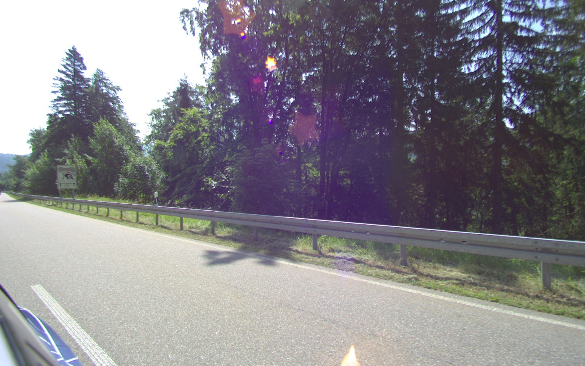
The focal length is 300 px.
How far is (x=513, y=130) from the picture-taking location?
75.8 feet

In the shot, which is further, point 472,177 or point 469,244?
point 469,244

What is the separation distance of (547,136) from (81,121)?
64353 mm

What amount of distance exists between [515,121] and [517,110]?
48.2 inches

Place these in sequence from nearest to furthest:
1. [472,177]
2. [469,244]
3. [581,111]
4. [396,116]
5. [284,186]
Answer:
1. [284,186]
2. [396,116]
3. [581,111]
4. [472,177]
5. [469,244]

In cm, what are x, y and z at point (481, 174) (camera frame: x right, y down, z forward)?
(1585, -63, 2494)

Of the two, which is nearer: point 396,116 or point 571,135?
point 396,116

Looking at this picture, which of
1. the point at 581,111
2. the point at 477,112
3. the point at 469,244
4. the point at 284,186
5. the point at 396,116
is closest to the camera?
the point at 284,186

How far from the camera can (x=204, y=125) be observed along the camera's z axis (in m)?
26.2

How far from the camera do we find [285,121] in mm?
23828

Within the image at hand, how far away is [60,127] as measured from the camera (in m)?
60.0

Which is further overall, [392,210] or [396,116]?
[392,210]

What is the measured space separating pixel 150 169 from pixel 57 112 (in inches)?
1482

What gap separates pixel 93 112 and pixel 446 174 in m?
61.1

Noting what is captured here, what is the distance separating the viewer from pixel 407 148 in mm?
21706

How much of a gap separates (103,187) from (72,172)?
13.3m

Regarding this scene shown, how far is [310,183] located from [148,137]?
45.4m

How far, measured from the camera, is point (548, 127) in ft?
67.4

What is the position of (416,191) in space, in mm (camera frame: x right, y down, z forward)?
(14489, 1102, 34199)

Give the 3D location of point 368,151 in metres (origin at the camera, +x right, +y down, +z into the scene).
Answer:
(5.18, -1.91, 19.47)

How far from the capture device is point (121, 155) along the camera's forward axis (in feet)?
136

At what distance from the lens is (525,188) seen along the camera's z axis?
22719 millimetres

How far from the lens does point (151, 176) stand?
35.9 metres
